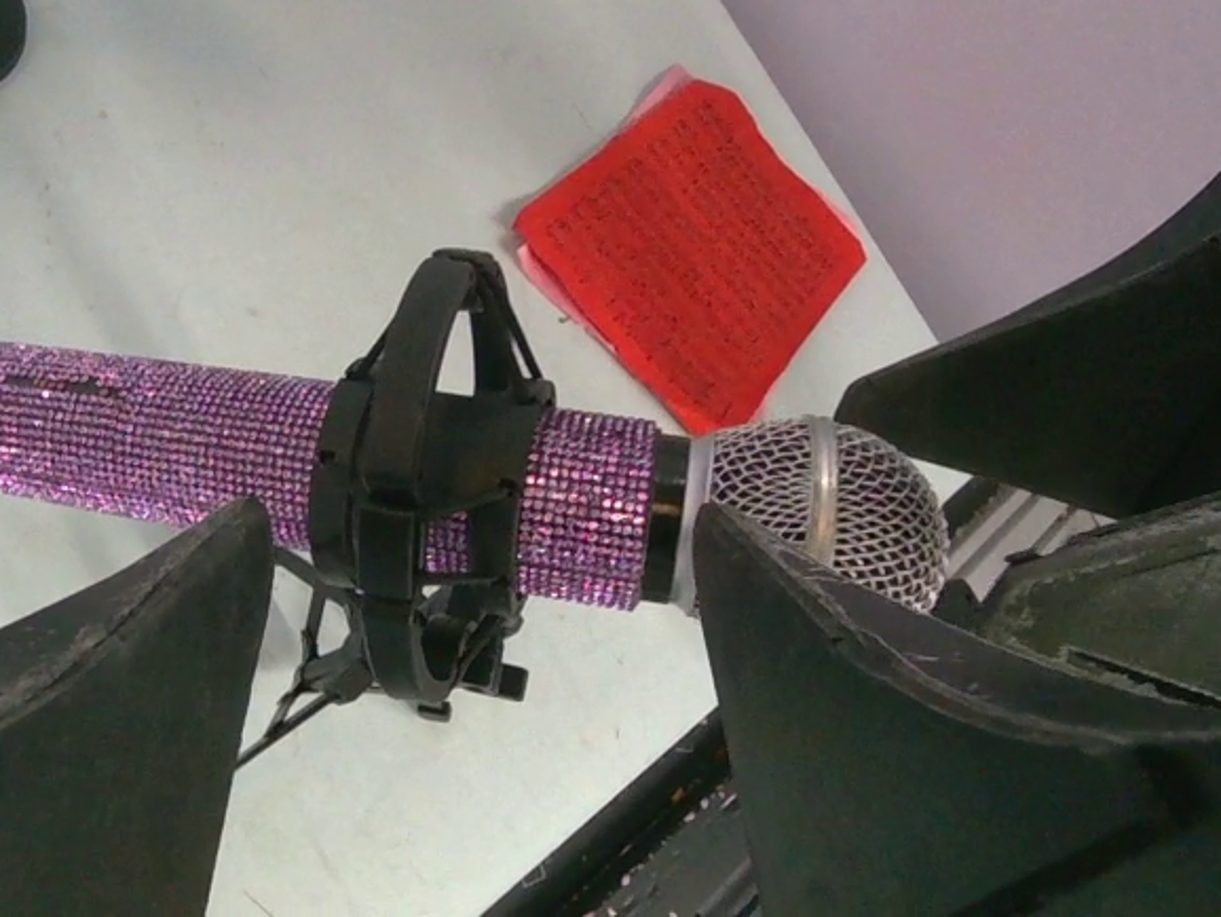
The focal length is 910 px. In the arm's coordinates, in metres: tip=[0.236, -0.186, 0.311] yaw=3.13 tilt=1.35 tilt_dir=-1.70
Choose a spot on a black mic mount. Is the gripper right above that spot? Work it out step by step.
Black mic mount: at (421, 446)
Where the gripper would land: (438, 545)
Error right in the image ≈ -0.007 m
Error up in the image ≈ 0.014 m
Image right, in the arm's axes = (cos(yaw), sin(yaw)) = (cos(3.13), sin(3.13)) = (-1.000, 0.012)
Image up, in the arm's axes = (-sin(yaw), cos(yaw)) = (-0.012, -1.000)
Move = error right * image right + error up * image up = -0.007 * (-1.000, 0.012) + 0.014 * (-0.012, -1.000) = (0.007, -0.014) m
Target = tip + move = (0.236, -0.186) + (0.007, -0.014) = (0.243, -0.200) m
Distance to move = sqrt(0.007^2 + (-0.014)^2) = 0.016 m
Lined up (within 0.02 m)? 0.016 < 0.02, so yes
